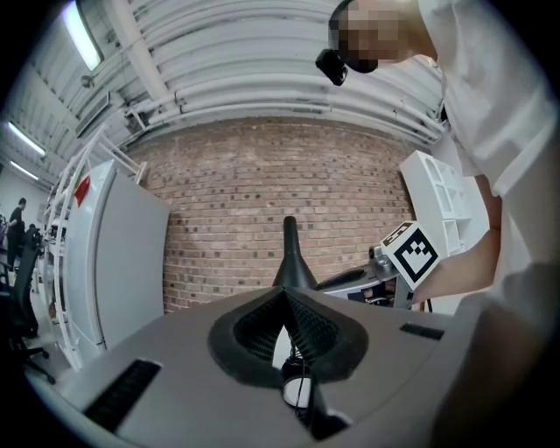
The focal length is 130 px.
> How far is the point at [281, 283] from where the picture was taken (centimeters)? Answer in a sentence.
The point at [281, 283] sits 28.4 cm from the camera.
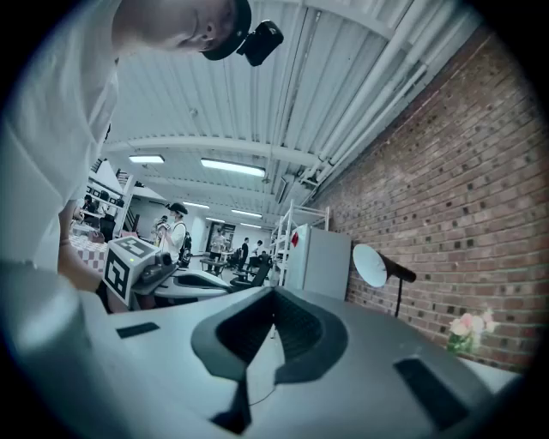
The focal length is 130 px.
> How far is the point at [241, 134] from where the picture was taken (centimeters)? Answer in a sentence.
The point at [241, 134] sits 187.5 cm from the camera.
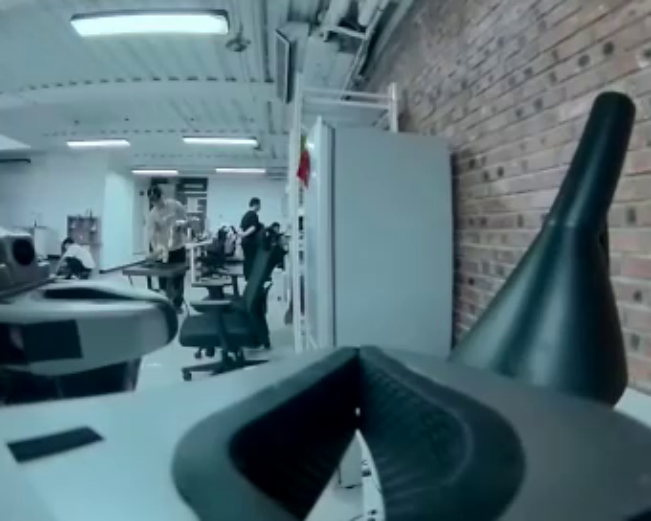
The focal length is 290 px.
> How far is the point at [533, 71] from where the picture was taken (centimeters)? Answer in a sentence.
The point at [533, 71] sits 62.6 cm from the camera.
